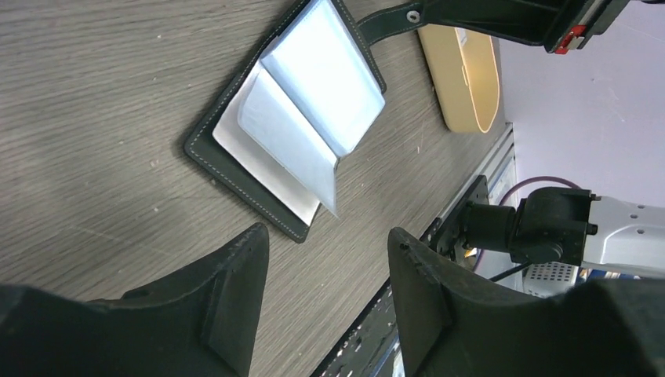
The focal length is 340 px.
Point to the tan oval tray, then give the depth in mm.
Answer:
(463, 78), 365 mm

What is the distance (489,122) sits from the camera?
43.1cm

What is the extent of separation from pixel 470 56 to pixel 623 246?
279 millimetres

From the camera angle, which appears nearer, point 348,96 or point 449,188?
point 348,96

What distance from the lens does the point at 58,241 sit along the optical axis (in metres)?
0.14

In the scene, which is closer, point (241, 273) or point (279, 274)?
point (241, 273)

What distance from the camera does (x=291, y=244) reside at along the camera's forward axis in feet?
0.79

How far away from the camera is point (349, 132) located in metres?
0.26

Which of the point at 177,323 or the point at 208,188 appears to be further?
the point at 208,188

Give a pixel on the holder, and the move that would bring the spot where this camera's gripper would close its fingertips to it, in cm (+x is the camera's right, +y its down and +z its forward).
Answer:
(236, 177), offset (-5.4, -2.6, 4.9)

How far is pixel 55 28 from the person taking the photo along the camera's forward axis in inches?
5.35

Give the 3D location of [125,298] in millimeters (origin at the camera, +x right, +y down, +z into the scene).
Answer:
(-43, 22, 70)

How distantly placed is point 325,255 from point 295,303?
0.04m

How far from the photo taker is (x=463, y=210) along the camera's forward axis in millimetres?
463

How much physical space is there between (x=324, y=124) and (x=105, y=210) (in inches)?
5.61

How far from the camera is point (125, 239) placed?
0.524 feet

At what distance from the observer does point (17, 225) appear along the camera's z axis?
0.428ft

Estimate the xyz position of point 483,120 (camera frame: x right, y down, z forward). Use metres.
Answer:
(0.194, -0.090, 0.433)

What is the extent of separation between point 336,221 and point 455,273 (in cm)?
19.1
